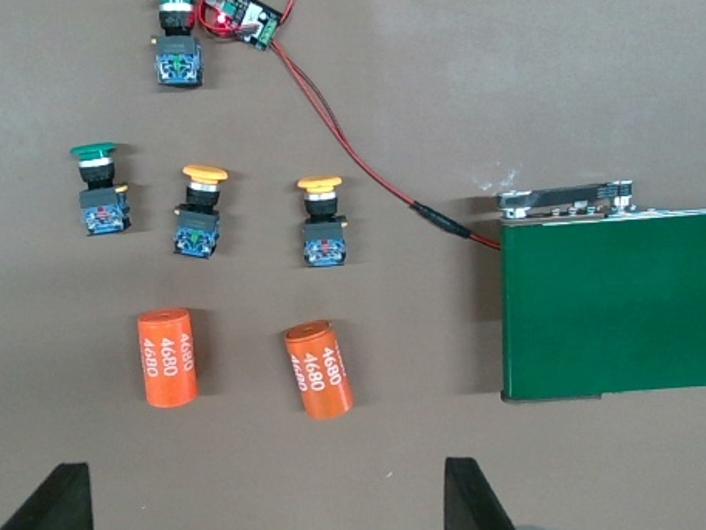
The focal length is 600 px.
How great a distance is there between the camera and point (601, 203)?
20.38 inches

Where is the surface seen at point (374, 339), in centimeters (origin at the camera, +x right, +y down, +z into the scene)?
(2.0, 7.0, 57.5)

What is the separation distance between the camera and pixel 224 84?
1.704ft

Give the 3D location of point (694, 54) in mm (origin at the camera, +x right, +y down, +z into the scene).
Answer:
(300, -186, 541)

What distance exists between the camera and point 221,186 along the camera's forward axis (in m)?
0.538

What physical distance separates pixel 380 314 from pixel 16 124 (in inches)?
14.78

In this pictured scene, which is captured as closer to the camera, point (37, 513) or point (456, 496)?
point (37, 513)

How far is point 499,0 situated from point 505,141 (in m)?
0.121

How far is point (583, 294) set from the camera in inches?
19.87

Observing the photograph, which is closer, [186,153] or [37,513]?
[37,513]

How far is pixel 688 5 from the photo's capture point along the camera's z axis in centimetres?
53.2

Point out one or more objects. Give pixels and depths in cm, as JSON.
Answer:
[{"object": "orange cylinders", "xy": [167, 359], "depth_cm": 52.0}]

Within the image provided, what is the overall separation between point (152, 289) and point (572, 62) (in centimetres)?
43.2

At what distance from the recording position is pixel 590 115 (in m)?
0.546

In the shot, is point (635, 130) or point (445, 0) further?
point (635, 130)

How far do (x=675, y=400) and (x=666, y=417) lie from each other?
19mm

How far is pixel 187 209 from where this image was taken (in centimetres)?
51.1

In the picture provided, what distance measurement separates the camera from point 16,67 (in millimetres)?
502
